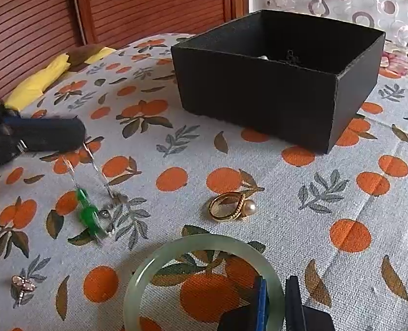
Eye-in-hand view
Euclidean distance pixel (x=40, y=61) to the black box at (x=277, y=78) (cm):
86.8
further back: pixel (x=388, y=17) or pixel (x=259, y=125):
pixel (x=388, y=17)
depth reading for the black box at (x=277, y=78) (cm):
16.7
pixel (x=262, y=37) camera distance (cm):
28.1
